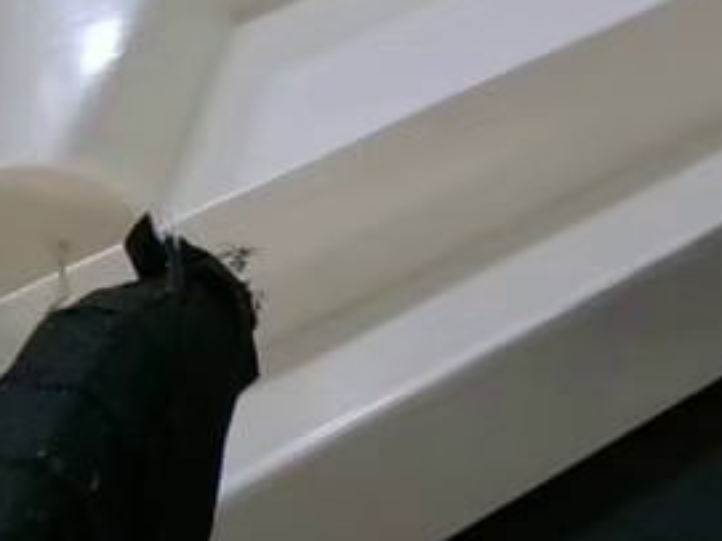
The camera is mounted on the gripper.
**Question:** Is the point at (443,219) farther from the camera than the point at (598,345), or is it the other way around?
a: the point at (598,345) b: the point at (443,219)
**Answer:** b

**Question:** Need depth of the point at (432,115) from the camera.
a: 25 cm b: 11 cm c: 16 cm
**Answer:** c

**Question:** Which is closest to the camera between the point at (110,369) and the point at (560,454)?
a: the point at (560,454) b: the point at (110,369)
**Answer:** b

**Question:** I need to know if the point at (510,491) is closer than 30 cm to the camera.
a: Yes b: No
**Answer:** a

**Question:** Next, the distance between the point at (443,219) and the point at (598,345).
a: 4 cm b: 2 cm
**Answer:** a

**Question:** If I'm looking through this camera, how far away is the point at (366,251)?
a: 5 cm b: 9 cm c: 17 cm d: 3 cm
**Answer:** c

